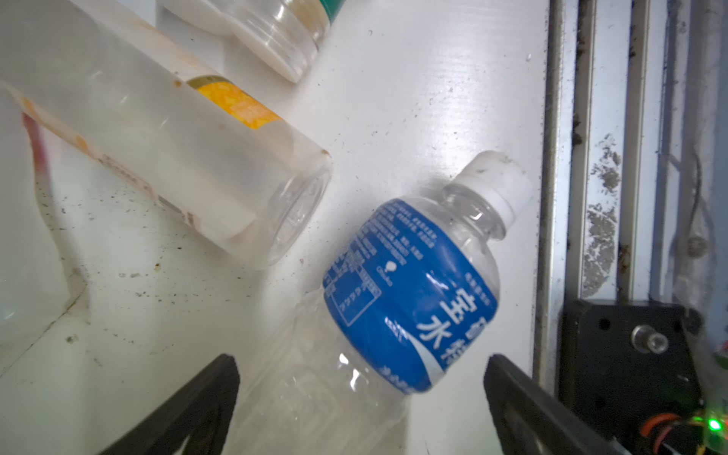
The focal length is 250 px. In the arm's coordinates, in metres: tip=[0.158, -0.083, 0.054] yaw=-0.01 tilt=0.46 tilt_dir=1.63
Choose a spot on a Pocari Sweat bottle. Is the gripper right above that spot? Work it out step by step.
Pocari Sweat bottle: pixel (375, 335)
Going straight down, the gripper lands at: (363, 322)
Offset right in the picture ≈ 0.006 m
Offset up in the picture ≈ 0.018 m, after correcting for the viewing angle (in raw pixels, the point is below the landing spot)
Picture right, in the arm's axes = (cos(yaw), sin(yaw)) = (cos(-0.01), sin(-0.01)) = (1.000, -0.010)
Picture up, in the arm's axes = (-sin(yaw), cos(yaw)) = (0.010, 1.000)
Move = offset right * picture right + offset up * picture up = 0.006 * (1.000, -0.010) + 0.018 * (0.010, 1.000) = (0.006, 0.018) m
New position = tip + move = (0.158, -0.083) + (0.006, 0.018) = (0.164, -0.065) m
Distance to move = sqrt(0.006^2 + 0.018^2) = 0.019 m
Lined up (within 0.02 m)? 0.019 < 0.02, so yes
